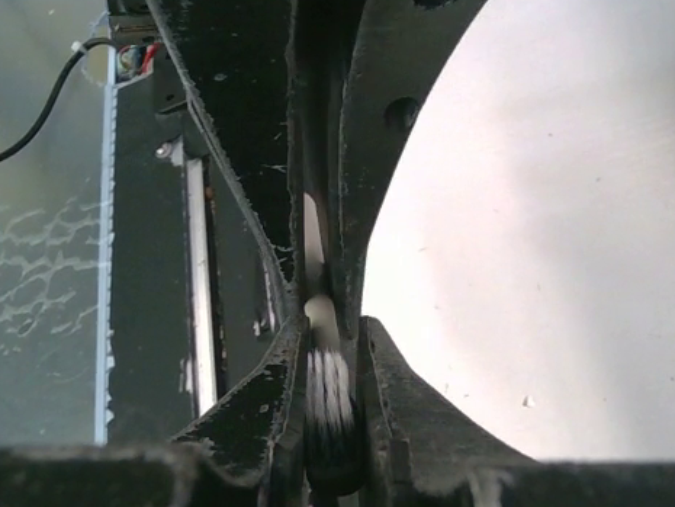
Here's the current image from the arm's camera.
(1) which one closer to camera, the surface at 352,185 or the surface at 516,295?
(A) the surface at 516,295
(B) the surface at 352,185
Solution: B
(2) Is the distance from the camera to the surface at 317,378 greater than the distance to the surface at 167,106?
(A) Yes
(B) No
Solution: B
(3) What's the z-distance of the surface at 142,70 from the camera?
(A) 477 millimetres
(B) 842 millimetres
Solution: A
